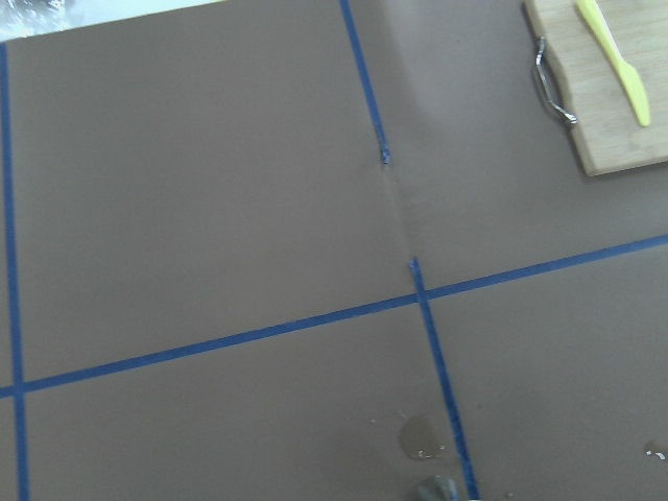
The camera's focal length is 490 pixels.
measured depth of the point at <474, 48> (centimeters) = 56.9
the point at <580, 389> depth value (centimeters) = 47.7
viewer distance to the point at <571, 75> (centimeters) = 54.4
proximity winner the point at <344, 71> vs the point at <515, 381> = point at <515, 381>
viewer distance to the point at <405, 480> (centimeters) = 45.2
the point at <75, 268> distance from lens (centimeters) = 49.4
true distance the point at <571, 75> to the point at <515, 381> (centimeters) = 34.4
